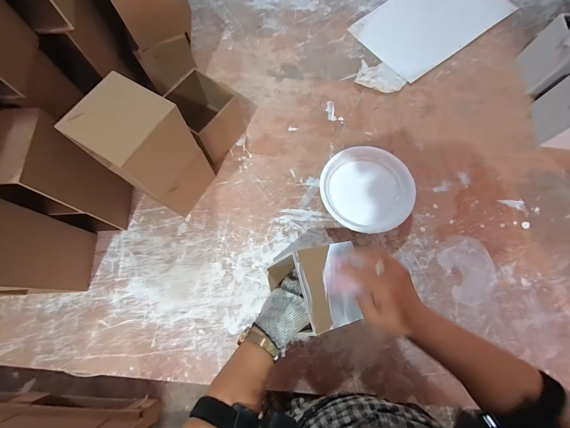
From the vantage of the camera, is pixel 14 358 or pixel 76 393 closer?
pixel 14 358

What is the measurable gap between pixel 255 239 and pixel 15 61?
0.423 m

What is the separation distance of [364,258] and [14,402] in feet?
4.731

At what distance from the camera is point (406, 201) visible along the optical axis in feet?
1.603

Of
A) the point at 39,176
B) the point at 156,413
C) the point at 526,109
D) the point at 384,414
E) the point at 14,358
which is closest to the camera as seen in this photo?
the point at 384,414

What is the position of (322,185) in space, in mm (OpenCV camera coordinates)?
(71, -54, 489)

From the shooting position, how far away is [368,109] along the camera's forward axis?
605 millimetres

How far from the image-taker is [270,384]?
42.8 centimetres

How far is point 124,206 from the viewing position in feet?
1.671

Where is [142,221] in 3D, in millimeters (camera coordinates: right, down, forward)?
(-288, 15, 520)

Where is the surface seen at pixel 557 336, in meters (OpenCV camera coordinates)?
(0.474, 0.213, 0.446)

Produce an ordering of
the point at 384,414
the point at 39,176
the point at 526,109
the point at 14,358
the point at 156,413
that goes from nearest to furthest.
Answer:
the point at 384,414, the point at 39,176, the point at 14,358, the point at 526,109, the point at 156,413

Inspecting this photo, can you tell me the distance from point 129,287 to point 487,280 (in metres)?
0.667

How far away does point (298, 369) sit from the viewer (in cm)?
43.9

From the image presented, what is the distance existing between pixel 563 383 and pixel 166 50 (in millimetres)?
953

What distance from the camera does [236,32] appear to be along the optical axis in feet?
2.233

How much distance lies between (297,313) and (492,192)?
48.5 cm

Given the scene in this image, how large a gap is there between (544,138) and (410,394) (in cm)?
61.6

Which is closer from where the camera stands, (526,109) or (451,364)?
(451,364)

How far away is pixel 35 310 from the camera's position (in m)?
0.465

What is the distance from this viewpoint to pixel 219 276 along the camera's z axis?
1.586ft

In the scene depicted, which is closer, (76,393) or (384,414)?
(384,414)

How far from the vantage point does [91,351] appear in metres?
0.445
